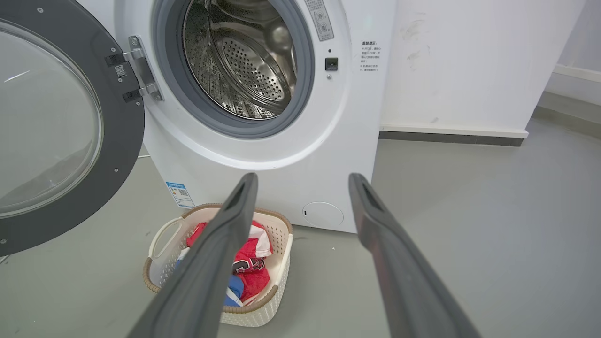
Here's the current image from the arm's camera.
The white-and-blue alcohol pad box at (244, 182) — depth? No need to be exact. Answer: not found
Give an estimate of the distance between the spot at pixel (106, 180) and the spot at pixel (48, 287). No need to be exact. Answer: roughly 46 cm
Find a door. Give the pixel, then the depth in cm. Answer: (118, 121), 47 cm
